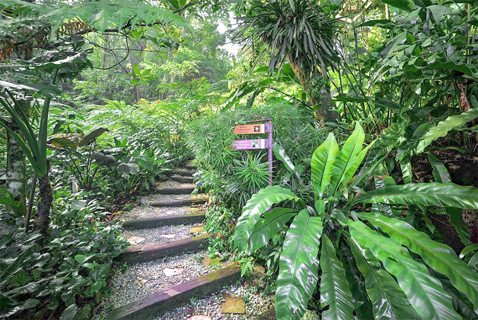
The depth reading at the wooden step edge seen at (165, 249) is 3.05 metres.
